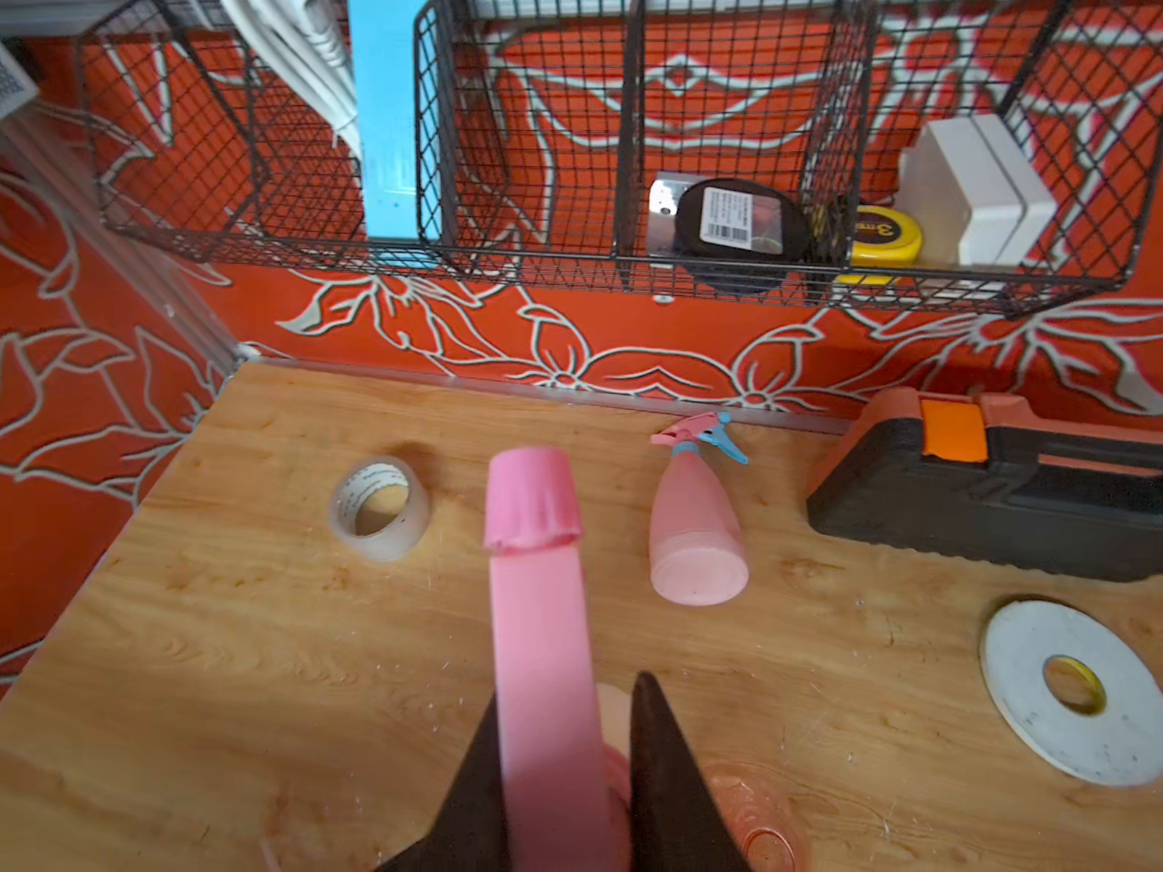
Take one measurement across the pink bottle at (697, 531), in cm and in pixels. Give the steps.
Real span ~ 19.8 cm
Endpoints: (696, 416), (699, 605)
Span in pixels = sqrt((699 - 696)**2 + (605 - 416)**2) = 189 px
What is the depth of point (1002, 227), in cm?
23.8
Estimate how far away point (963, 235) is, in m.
0.244
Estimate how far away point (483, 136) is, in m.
0.401
